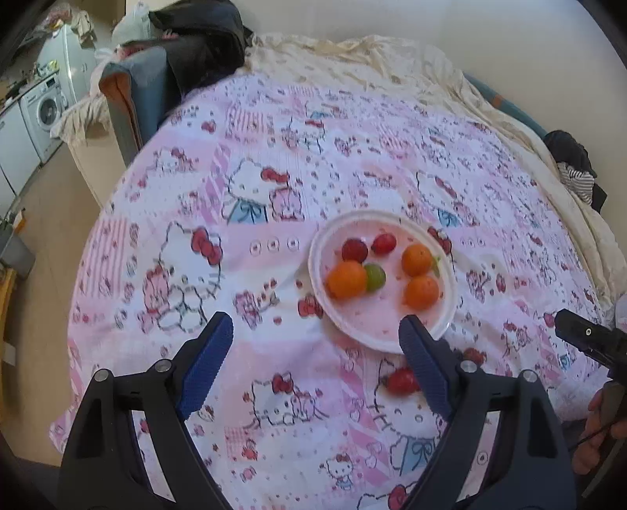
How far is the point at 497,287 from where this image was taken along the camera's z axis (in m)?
0.31

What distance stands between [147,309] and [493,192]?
2.266 feet

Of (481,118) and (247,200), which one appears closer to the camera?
(247,200)

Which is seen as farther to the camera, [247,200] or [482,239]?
[482,239]

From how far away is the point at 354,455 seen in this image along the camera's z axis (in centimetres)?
15.5

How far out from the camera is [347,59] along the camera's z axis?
0.97 metres

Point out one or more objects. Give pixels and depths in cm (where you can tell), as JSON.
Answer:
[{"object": "cream blanket", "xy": [352, 59], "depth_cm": 97.4}, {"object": "blue chair", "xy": [133, 91]}, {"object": "pink cartoon-print bedspread", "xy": [274, 393], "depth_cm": 18.8}, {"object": "washing machine", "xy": [41, 108]}]

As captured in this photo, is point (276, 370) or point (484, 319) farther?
point (484, 319)

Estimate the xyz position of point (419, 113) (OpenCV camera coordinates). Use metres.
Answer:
(0.359, -0.477, 0.677)

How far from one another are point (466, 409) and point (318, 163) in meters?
0.40

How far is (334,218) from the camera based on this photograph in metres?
0.31

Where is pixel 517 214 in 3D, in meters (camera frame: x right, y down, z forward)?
(0.482, -0.089, 0.422)

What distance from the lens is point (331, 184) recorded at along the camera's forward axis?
0.36 meters

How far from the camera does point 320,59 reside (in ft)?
2.98

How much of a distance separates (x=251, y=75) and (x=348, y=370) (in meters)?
0.76

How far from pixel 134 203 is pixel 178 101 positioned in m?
0.33

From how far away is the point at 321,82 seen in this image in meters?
0.73

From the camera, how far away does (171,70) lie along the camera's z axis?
0.35 metres
